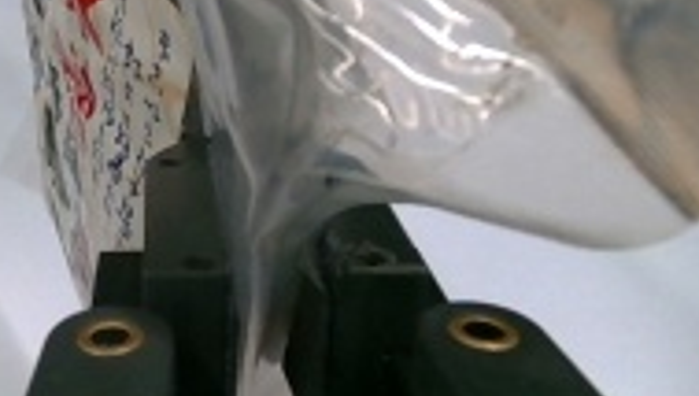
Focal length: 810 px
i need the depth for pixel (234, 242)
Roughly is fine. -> 9 cm
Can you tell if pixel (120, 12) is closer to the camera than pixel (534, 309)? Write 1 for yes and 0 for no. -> 1
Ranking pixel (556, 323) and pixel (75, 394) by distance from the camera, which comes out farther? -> pixel (556, 323)
